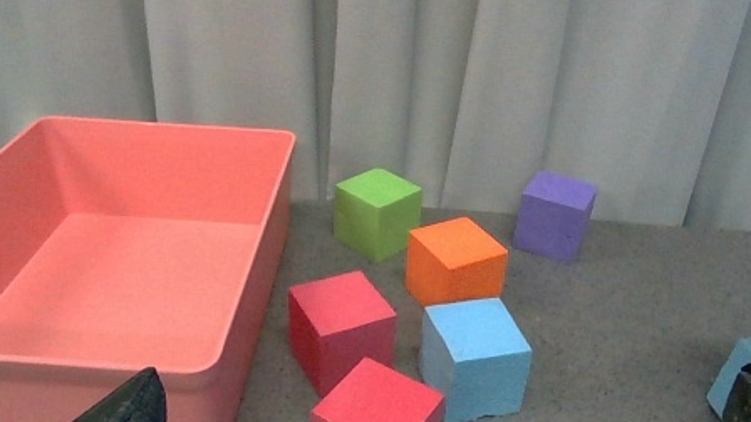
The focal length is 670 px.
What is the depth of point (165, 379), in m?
0.356
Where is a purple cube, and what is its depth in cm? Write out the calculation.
Pixel: (555, 203)
Edge pixels: (542, 255), (564, 176)
Size in the image = sqrt((564 - 542)^2 + (255 - 176)^2) = 82 px
Actual size: about 8.1 cm
Depth = focal length * actual size / size in the image = 670 * 8.1 / 82 = 66.2 cm
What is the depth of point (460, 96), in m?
0.678
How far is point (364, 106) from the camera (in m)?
0.666
